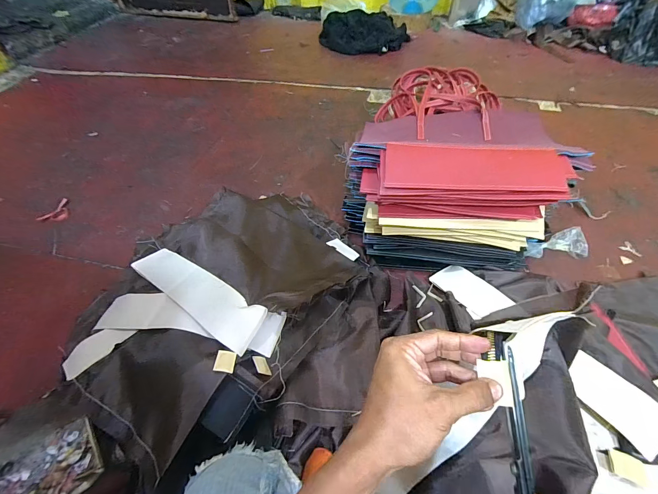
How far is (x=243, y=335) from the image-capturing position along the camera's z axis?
17.88 inches

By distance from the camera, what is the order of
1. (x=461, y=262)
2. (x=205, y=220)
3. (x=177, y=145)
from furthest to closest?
1. (x=177, y=145)
2. (x=205, y=220)
3. (x=461, y=262)

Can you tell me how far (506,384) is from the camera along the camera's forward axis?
0.828ft

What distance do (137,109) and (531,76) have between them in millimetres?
1730

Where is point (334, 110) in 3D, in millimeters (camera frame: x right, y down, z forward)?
(20, -525, 1207)

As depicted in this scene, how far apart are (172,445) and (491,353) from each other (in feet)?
1.331

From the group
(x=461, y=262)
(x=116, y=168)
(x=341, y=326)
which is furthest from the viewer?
(x=116, y=168)

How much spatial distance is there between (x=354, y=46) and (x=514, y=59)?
787 millimetres

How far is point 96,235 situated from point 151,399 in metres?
0.578

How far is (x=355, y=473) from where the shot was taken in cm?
22.0

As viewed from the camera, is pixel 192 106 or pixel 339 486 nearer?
pixel 339 486

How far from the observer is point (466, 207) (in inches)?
23.14

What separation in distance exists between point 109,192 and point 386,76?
1191 millimetres

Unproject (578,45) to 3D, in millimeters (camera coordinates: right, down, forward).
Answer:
(1315, -1064, 1654)

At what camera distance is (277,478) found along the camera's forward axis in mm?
315

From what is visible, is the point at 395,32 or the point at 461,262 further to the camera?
the point at 395,32

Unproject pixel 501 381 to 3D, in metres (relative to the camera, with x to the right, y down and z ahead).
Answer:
(0.140, 0.109, 0.253)

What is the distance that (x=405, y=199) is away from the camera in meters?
0.592

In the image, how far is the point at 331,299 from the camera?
0.593 meters

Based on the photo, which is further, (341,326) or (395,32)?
(395,32)

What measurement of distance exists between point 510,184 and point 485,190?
0.136ft

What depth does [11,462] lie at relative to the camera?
531 mm

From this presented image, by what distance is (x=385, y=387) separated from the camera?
240 mm
